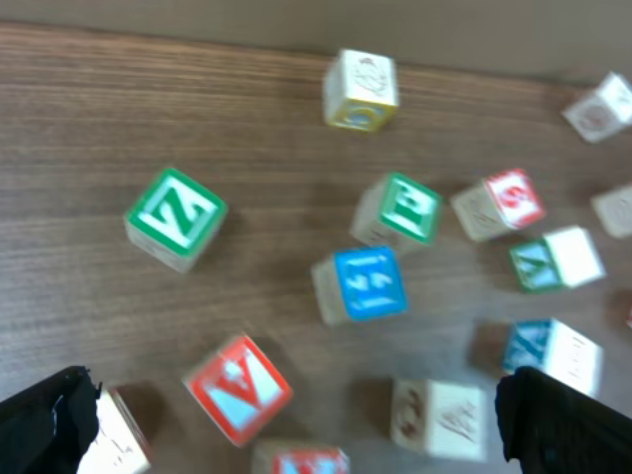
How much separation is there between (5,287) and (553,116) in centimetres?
34.5

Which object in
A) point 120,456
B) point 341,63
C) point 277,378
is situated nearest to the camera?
point 120,456

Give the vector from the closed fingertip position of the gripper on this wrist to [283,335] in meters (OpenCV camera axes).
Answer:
(-0.012, 0.012, 0.106)

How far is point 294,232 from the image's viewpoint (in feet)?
0.713

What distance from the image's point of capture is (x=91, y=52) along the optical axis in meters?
0.208

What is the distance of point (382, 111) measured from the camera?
9.01 inches

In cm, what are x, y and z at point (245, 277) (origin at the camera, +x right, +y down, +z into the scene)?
(-3.4, 1.9, 20.3)

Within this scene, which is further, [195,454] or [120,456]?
[195,454]

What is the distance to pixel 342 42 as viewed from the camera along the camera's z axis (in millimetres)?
246

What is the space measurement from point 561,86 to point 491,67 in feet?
0.235

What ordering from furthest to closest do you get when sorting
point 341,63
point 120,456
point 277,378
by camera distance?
point 341,63
point 277,378
point 120,456

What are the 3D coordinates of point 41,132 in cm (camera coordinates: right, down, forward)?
(-12.6, -4.8, 19.0)

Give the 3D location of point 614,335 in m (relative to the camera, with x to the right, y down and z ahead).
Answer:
(0.187, 0.061, 0.270)

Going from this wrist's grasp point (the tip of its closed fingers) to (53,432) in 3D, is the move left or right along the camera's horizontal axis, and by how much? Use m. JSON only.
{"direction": "left", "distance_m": 0.046}

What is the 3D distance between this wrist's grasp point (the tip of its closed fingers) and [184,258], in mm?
93

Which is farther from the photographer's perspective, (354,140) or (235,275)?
(354,140)

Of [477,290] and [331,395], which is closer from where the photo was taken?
[331,395]

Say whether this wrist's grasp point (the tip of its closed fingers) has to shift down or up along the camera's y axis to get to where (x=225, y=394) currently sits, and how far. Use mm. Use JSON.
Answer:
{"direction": "down", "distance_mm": 25}

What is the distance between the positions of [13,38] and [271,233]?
154 mm

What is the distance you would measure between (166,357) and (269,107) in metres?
0.138

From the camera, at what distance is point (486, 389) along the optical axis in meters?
0.229

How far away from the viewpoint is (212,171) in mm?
212

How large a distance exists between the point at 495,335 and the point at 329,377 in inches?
4.01

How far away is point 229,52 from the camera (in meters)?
0.234

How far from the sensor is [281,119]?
233mm

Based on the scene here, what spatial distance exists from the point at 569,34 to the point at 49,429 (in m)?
0.320

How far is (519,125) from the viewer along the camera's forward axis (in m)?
0.294
